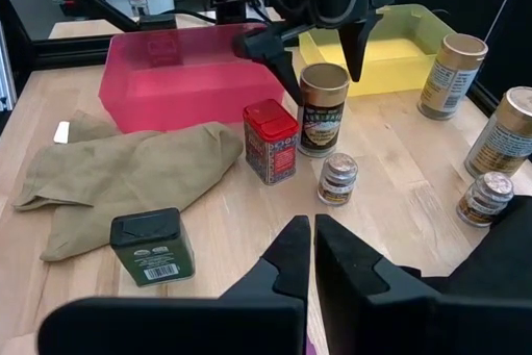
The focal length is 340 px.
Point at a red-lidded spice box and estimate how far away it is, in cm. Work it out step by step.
Pixel: (270, 122)
Opposite edges: (271, 100), (271, 184)
Size in pixels = 184 - 100 = 84 px
Actual size ~ 10.3 cm
Distance from the camera = focal length * actual size / size in pixels = 340 * 10.3 / 84 = 41.7 cm
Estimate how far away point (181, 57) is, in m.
0.592
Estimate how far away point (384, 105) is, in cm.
54.1
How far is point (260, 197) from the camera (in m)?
0.413
